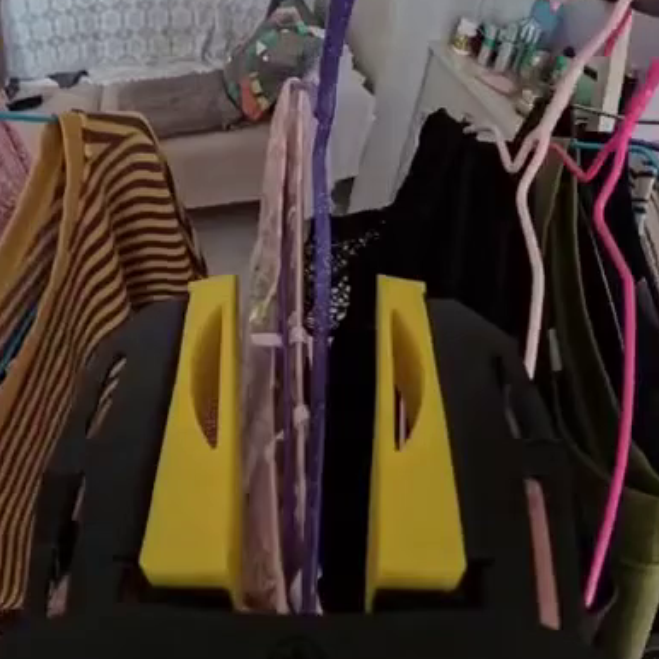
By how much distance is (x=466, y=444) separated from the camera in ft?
0.254

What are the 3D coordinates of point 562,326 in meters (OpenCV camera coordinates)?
(0.138, 0.000, 0.268)

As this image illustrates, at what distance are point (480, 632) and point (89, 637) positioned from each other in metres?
0.046

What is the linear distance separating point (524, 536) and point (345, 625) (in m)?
0.031

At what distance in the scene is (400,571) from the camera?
0.062m

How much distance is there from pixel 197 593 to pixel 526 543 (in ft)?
0.156

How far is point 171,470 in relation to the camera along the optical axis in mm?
72

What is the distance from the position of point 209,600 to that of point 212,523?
0.011 metres

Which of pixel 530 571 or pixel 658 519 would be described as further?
pixel 658 519

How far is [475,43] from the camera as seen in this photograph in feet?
3.977

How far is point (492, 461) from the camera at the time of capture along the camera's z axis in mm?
75

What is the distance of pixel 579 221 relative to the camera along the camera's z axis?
0.291 m

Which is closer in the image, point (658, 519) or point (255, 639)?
point (255, 639)

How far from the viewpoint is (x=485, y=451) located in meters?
0.077

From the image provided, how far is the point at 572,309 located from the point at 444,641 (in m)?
0.258

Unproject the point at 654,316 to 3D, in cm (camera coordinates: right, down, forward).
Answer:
(20.5, -0.5, 26.6)

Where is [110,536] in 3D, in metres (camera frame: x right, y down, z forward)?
(-0.031, 0.031, 0.062)

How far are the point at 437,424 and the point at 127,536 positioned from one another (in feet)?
0.173

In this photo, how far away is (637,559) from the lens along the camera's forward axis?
15.5cm

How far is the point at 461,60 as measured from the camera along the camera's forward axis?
1228 millimetres
